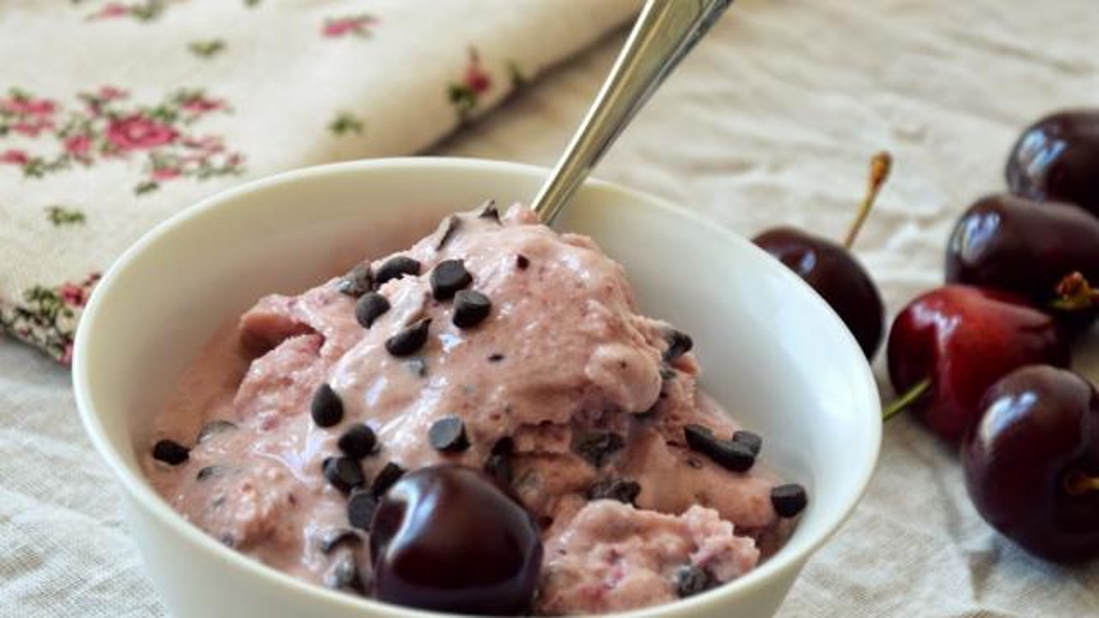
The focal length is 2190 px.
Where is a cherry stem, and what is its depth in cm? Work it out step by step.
Location: (871, 194)
Opposite edges: (847, 248), (886, 153)
Size in pixels = √((886 - 847)² + (248 - 153)²) = 103 px
Real size ≈ 1.8 cm
Distance from the camera = focal length · real size / size in pixels = 2190 · 1.8 / 103 = 38.3 cm
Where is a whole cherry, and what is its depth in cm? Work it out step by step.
Location: (837, 266)
Opposite edges: (868, 357), (873, 158)
Size in pixels = √((873 - 868)² + (357 - 158)²) = 199 px
Real size ≈ 3.5 cm
Distance from the camera = focal length · real size / size in pixels = 2190 · 3.5 / 199 = 38.5 cm
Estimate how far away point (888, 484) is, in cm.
36.6
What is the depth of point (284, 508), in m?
0.284
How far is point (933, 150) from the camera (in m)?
0.453
